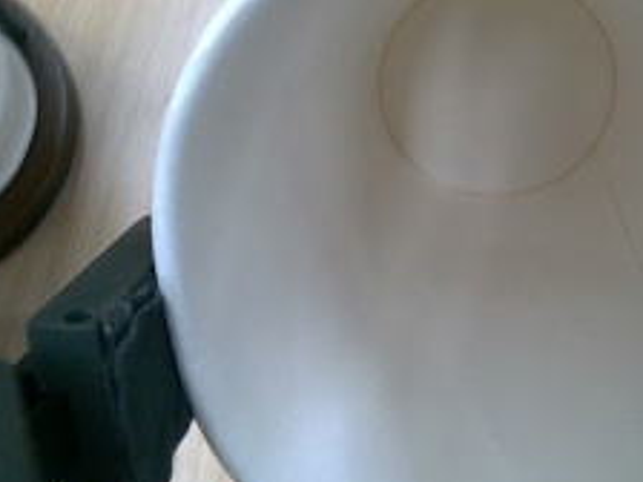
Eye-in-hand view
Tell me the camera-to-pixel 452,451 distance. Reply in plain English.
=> The depth is 3.6 in.
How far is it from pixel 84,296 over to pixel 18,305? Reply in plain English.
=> Best guess: 5.4 in.
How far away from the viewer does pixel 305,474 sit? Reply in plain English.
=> Estimated at 3.3 in.
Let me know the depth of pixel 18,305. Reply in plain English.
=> About 7.7 in from the camera.
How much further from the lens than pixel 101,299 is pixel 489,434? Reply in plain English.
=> 0.8 in more distance.
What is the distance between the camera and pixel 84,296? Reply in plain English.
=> Roughly 2.9 in.
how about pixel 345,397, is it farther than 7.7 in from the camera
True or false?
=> False
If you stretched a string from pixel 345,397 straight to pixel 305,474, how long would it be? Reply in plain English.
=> Close to 0.5 in.
